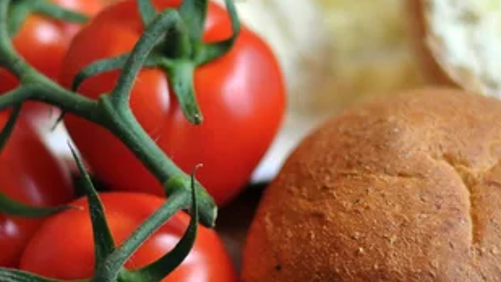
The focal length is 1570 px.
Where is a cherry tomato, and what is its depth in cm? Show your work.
Pixel: (161, 115)
Endpoints: (62, 72), (278, 128)
Apparent span = sqrt((278 - 62)^2 + (128 - 72)^2) = 223 px
Real span ≈ 4.9 cm
Distance from the camera = focal length * real span / apparent span = 1570 * 4.9 / 223 = 34.5 cm
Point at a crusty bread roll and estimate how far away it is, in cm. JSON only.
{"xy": [433, 263], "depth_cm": 31.5}
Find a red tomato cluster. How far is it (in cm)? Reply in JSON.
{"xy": [44, 182], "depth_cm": 34.5}
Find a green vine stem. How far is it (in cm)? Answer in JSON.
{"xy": [109, 114], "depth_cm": 31.4}
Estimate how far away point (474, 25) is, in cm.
40.0
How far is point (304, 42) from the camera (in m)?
0.416
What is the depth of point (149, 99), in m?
0.331
